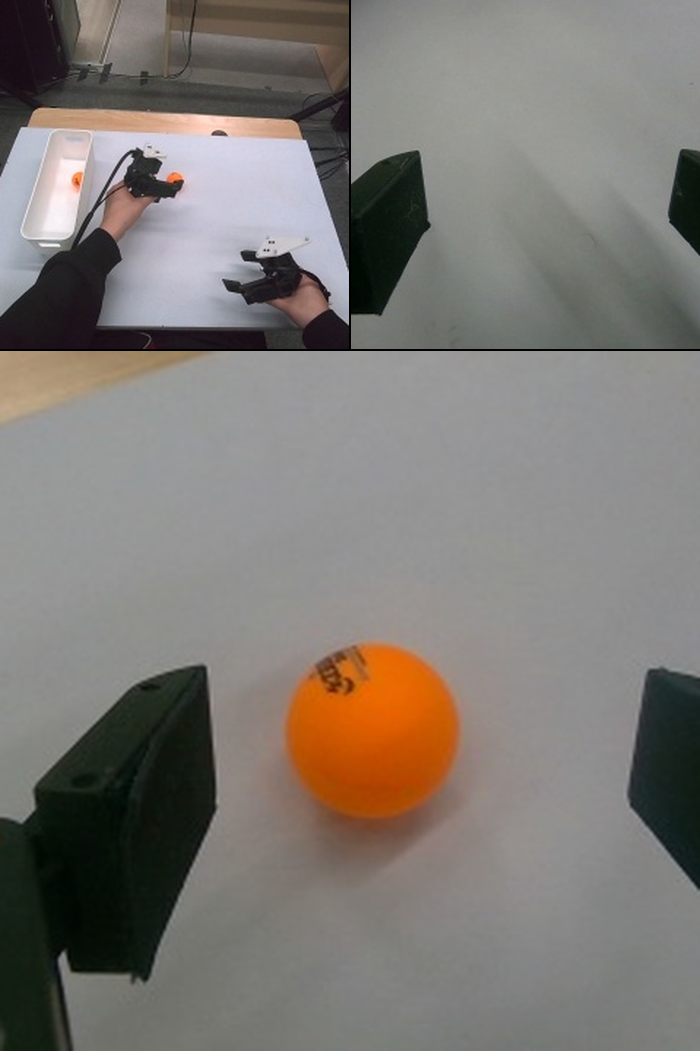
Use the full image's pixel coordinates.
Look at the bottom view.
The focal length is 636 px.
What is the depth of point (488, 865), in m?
0.155
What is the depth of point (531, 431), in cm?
24.6
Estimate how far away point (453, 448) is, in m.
0.235
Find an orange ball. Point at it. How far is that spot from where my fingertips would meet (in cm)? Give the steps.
Where the fingertips would meet: pixel (415, 712), depth: about 11.2 cm
Orange ball: pixel (371, 732), depth: about 13.2 cm
Forward = object depth - fingertip depth = 13.2 - 11.2 = 2.0 cm
Right of the fingertips: about -0.7 cm
Down from the fingertips: about 0.4 cm
Total distance = sqrt(forward^2 + right^2 + down^2) = sqrt(2.0^2 + (-0.7)^2 + 0.4^2) = 2.2 cm
